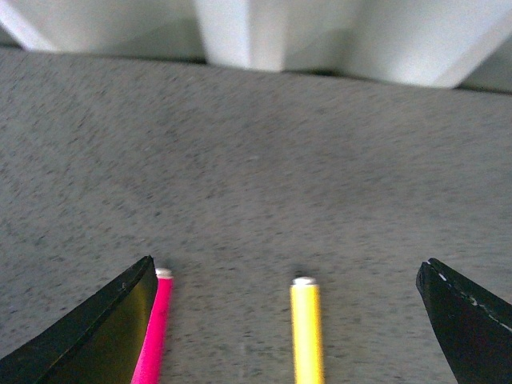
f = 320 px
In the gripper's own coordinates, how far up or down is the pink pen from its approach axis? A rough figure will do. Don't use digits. Down: five inches.
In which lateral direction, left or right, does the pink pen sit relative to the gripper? Left.
